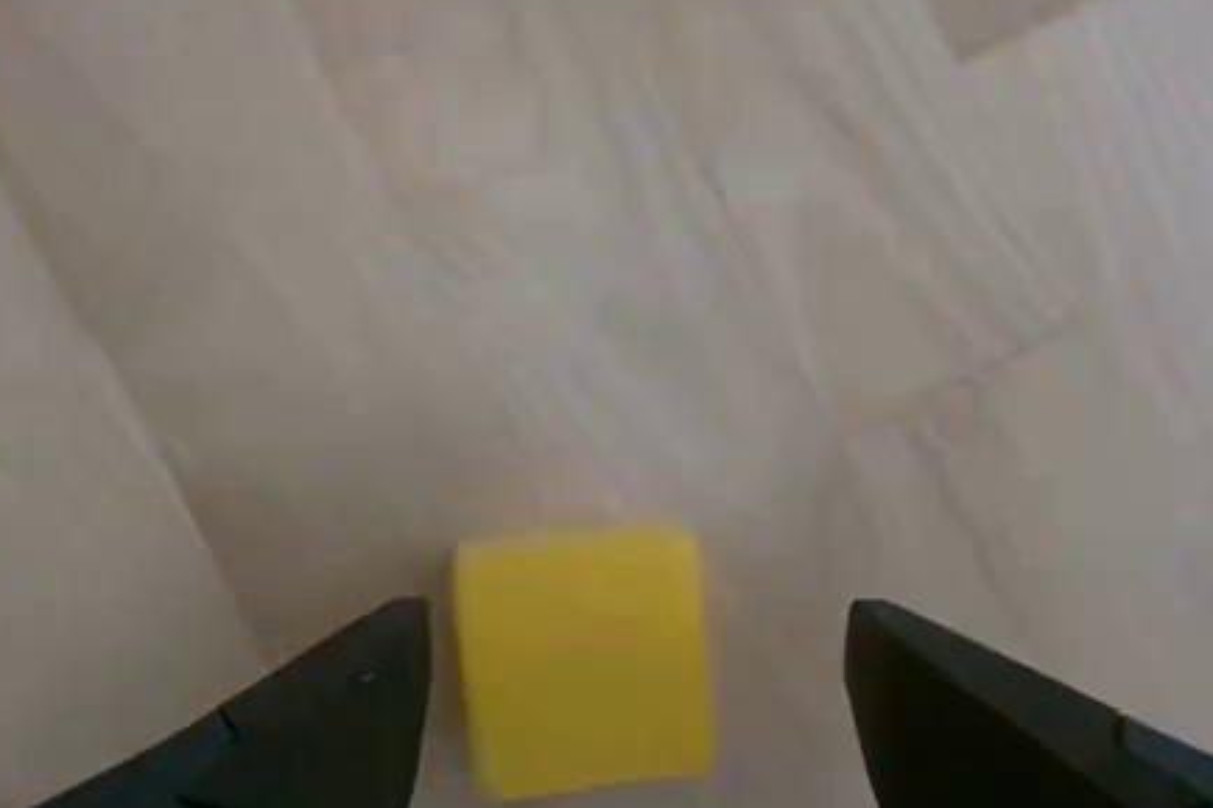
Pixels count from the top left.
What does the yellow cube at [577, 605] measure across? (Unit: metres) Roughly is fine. 0.03
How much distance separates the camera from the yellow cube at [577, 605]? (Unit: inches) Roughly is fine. 5
